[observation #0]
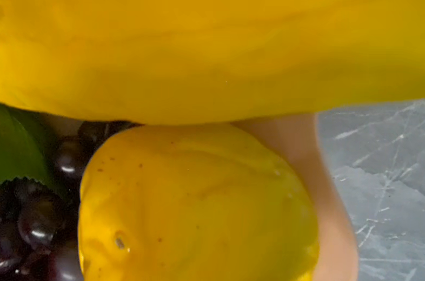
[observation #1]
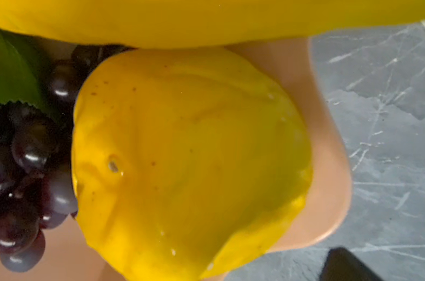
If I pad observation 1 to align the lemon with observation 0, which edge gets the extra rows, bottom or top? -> top
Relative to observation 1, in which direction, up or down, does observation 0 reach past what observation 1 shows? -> up
